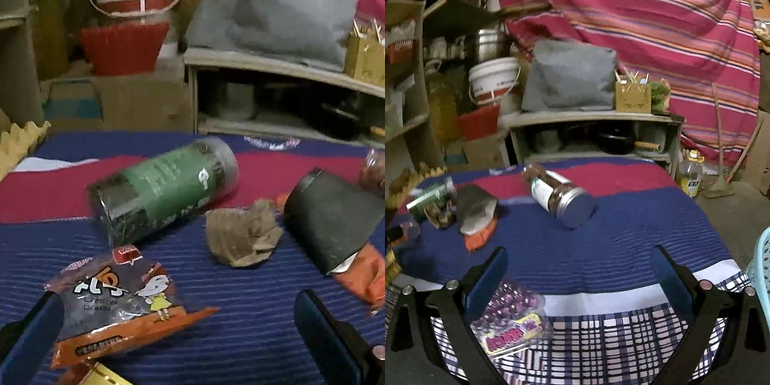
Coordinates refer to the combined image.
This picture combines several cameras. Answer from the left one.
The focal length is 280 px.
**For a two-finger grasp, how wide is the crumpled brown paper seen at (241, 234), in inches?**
1.7 in

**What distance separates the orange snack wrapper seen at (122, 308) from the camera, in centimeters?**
13.3 cm

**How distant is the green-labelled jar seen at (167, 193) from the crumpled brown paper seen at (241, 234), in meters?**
0.062 m

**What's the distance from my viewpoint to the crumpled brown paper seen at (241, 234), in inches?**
7.8 in

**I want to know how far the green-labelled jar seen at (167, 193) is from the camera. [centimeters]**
21.1 cm

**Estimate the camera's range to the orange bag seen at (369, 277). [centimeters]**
18.7 cm

